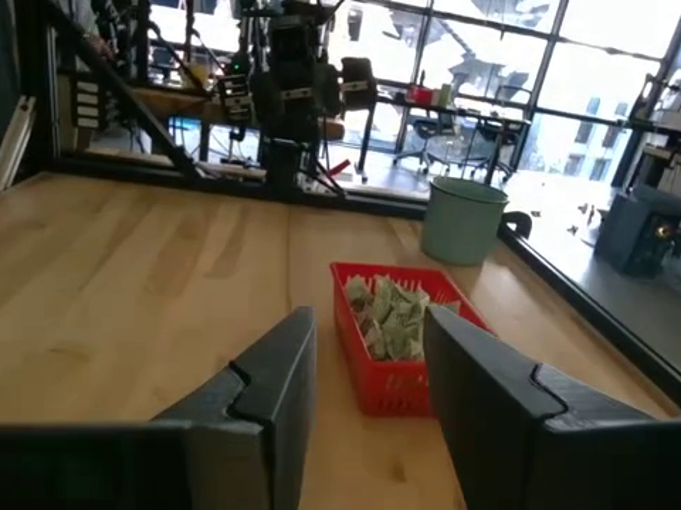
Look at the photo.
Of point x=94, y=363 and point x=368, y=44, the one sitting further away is point x=368, y=44.
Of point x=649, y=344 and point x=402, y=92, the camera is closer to point x=649, y=344.
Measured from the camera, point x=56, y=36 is 0.63 metres away.
